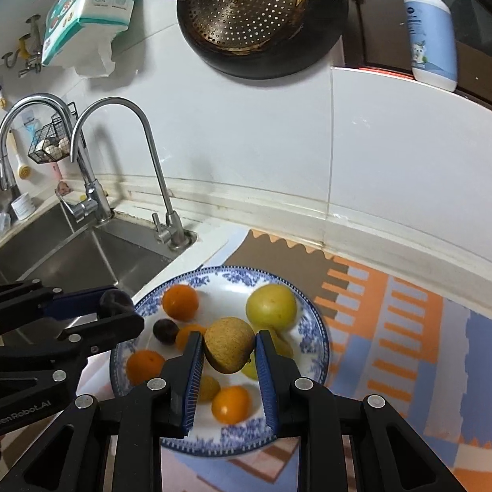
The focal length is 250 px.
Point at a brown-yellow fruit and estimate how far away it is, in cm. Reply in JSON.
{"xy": [228, 344], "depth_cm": 11.1}
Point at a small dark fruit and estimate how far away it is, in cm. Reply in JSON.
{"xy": [165, 327], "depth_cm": 23.6}
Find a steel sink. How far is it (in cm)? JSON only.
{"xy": [86, 257], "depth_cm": 45.2}
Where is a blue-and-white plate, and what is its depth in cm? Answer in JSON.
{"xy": [316, 328], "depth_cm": 22.6}
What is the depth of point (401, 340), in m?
0.207
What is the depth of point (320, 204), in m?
0.317
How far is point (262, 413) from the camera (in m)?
0.176
